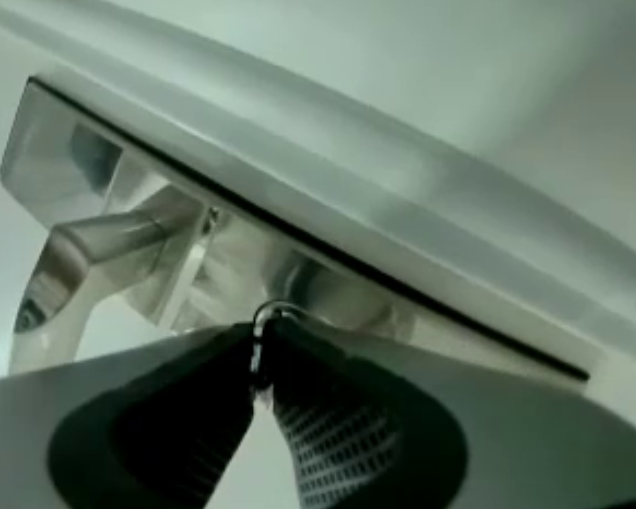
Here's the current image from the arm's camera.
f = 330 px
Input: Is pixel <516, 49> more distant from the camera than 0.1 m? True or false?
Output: false
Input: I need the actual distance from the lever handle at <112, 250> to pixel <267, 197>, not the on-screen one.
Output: around 0.059 m
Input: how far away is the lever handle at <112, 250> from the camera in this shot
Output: around 0.098 m
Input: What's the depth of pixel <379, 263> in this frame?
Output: around 0.124 m
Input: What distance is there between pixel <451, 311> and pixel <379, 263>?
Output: around 0.033 m
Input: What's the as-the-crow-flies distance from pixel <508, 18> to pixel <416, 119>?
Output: around 0.035 m
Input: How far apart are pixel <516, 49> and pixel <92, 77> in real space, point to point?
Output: around 0.145 m
